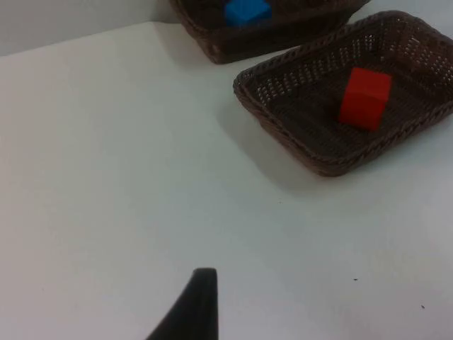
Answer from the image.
In the image, the red cube at pixel column 367, row 95 is, relative to the blue cube at pixel column 241, row 12, on the right.
Sliding the blue cube at pixel column 241, row 12 over to the red cube at pixel column 367, row 95 would move it in the image in this vertical direction: down.
